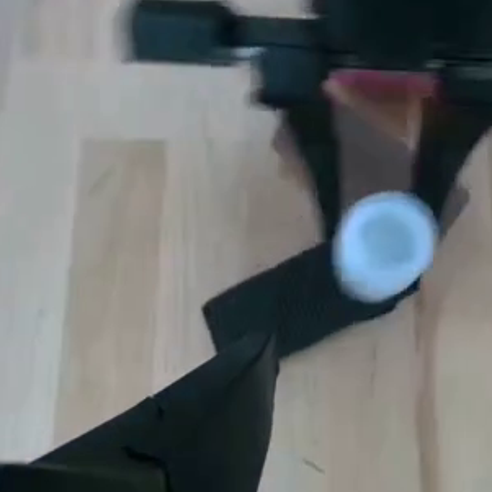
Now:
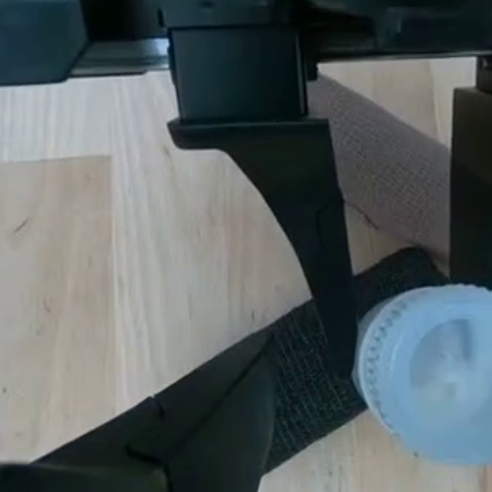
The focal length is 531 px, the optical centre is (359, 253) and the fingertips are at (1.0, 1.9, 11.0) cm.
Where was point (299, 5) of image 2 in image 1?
[324, 38]
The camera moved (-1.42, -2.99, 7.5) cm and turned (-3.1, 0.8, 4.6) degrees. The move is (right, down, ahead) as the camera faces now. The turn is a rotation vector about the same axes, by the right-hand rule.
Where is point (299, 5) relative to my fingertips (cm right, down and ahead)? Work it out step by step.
In image 1: (324, 38)
Lens distortion: small
Corrected for the turn = (324, 38) rotated by (3.1, -0.8, -4.6) degrees = (297, 7)
Disparity in x = 297 − 299 = -2 px, too small to triangulate
Estimated depth ≈ 10.0 cm
Right of the camera = (x − centre x) × depth ÷ focal length = (299 − 359) × 10.0 ÷ 531 = -1.1 cm
Down from the camera = (y − centre y) × depth ÷ focal length = (5 − 253) × 10.0 ÷ 531 = -4.7 cm
Offset = (right, down, depth) − fingertips = (-1.1, -4.7, 10.0) − (1.0, 1.9, 11.0) = (-2.1, -6.6, -1.0) cm
If I closed now, would that point be between the fingertips? no
